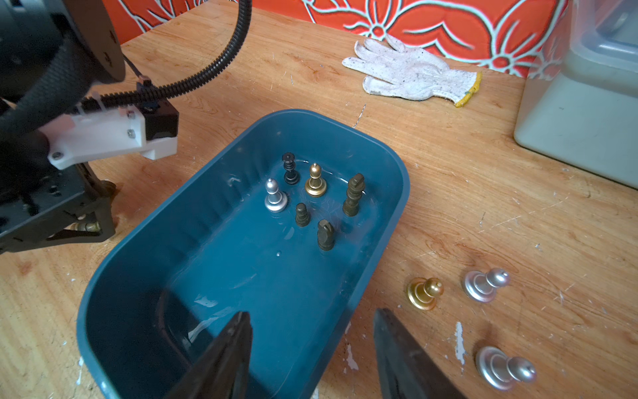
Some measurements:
my fingertips and the silver pawn near (481, 284): how far apart (millimeters)? Answer in JSON.
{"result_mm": 174}
What forward advance puts the fingertips level with the gold pawn near (315, 183) (millimeters)? Answer in JSON.
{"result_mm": 168}
distance left right from fingers to the gold pawn near (315, 183) (millimeters)? Answer in JSON. Positive means right.
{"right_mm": 2}
